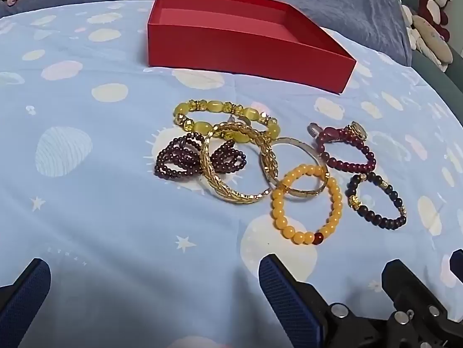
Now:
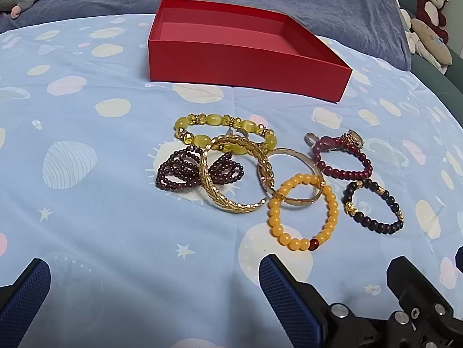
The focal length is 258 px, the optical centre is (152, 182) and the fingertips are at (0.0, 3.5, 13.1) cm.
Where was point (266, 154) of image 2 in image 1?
[269, 143]
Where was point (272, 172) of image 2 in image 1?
[276, 161]
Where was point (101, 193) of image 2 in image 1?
[97, 181]
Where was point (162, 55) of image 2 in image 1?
[161, 40]
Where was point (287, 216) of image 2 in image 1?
[290, 207]
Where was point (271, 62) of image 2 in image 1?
[274, 50]
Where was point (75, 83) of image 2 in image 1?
[71, 68]
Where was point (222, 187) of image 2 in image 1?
[224, 176]
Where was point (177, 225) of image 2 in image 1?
[177, 215]
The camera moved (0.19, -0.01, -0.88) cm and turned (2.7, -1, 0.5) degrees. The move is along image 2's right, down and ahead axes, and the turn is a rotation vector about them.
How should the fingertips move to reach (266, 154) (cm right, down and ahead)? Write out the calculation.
In image 1: (269, 143)
Lens distortion: too large to triangulate
Estimated depth ~ 19.4 cm
Right of the camera ~ 9.3 cm
Down from the camera ~ -2.3 cm
Offset = (right, down, depth) - fingertips = (9.3, -2.3, 19.4) - (0.0, 3.5, 13.1) = (9.3, -5.8, 6.3) cm
Between the fingers? no
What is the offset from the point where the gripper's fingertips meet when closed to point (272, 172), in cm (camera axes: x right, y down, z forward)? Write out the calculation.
In image 1: (276, 161)
Lens distortion: too large to triangulate
Estimated depth ~ 18.0 cm
Right of the camera ~ 9.1 cm
Down from the camera ~ -0.8 cm
Offset = (right, down, depth) - fingertips = (9.1, -0.8, 18.0) - (0.0, 3.5, 13.1) = (9.1, -4.3, 4.9) cm
Between the fingers? no
